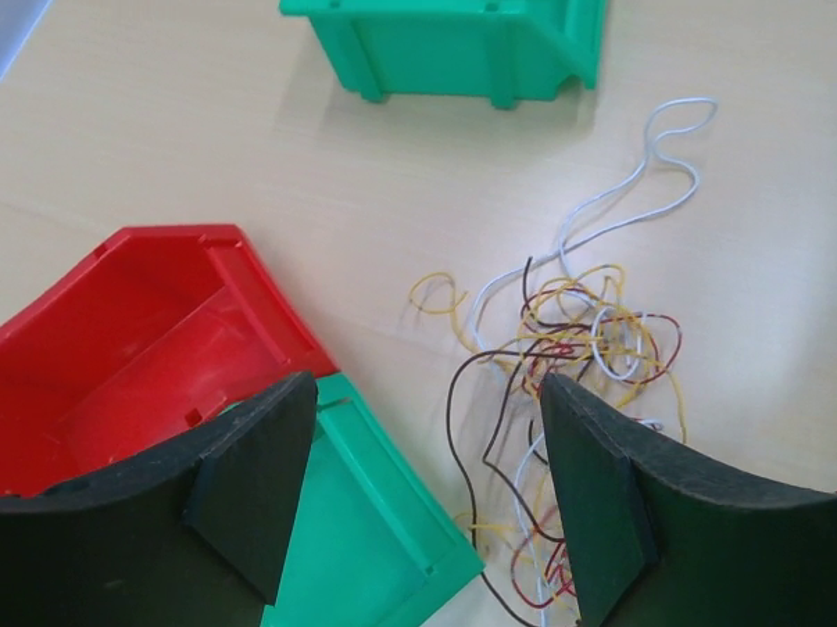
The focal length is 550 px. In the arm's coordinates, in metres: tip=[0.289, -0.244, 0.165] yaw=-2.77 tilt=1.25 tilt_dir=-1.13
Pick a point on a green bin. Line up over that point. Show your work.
Green bin: at (360, 538)
Spot straight below the gripper: (498, 449)
Error right in the picture ~ -0.075 m
Error up in the picture ~ -0.045 m
Picture right, in the arm's axes = (cos(yaw), sin(yaw)) = (cos(-2.77), sin(-2.77)) = (-0.932, -0.363)
Picture up, in the arm's axes = (-sin(yaw), cos(yaw)) = (0.363, -0.932)
Move = error right * picture right + error up * picture up = -0.075 * (-0.932, -0.363) + (-0.045) * (0.363, -0.932) = (0.054, 0.069) m
New position = tip + move = (0.289, -0.244) + (0.054, 0.069) = (0.343, -0.175) m
Distance to move = sqrt(0.054**2 + 0.069**2) = 0.088 m
Lined up before the move (within 0.02 m)? 0.088 >= 0.02, so no
